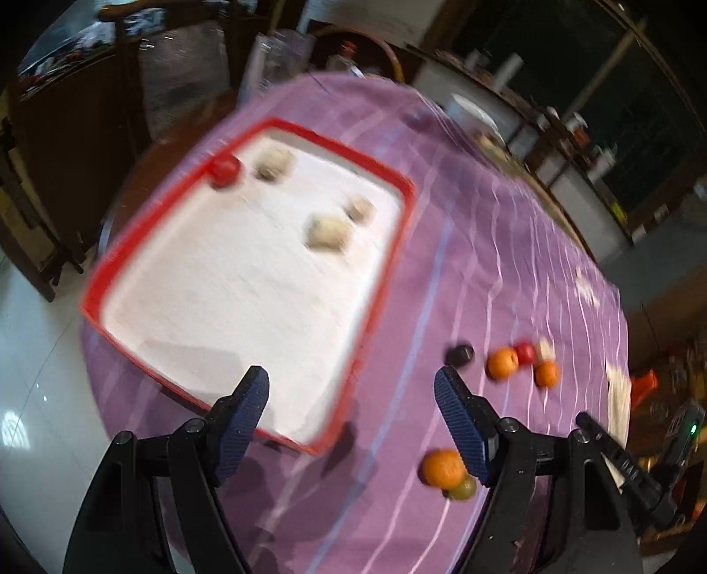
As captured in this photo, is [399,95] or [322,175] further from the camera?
[399,95]

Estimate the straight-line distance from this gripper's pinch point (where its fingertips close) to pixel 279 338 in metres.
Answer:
0.083

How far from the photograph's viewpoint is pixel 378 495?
16.3 cm

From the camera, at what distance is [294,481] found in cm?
15.2

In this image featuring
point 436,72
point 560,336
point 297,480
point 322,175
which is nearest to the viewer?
point 297,480

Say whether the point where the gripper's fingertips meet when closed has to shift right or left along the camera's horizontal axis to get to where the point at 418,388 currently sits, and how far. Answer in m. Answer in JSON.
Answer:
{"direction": "right", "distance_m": 0.056}

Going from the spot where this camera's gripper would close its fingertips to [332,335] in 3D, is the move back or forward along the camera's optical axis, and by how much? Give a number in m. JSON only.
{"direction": "forward", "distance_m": 0.079}

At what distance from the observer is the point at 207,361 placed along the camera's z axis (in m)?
0.168

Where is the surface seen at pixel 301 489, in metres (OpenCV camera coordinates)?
(-0.035, 0.132, 0.150)

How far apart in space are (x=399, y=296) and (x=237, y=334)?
0.475 ft

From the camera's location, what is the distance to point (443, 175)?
1.259 feet

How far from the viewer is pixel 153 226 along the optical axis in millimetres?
180

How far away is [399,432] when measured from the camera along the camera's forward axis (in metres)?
0.191

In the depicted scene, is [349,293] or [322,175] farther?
[322,175]

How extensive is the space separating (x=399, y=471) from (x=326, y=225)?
0.693 ft

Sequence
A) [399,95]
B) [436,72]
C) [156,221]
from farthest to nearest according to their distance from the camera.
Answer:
[436,72], [399,95], [156,221]

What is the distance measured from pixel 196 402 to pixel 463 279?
0.277 m

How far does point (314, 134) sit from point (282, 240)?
15.6 cm

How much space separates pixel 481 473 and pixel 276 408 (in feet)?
0.468

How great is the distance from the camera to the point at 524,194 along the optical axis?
0.477 m

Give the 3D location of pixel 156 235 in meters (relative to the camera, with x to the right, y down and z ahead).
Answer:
(-0.168, -0.053, 0.186)

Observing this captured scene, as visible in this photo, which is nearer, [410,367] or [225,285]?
[225,285]

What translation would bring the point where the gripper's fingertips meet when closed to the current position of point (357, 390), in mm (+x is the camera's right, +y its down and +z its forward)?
(4, 35, 66)

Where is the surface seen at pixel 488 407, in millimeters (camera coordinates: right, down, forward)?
(48, 39, 82)

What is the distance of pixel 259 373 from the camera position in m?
0.105

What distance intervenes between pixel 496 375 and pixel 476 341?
0.135ft

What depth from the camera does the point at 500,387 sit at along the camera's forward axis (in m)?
0.244
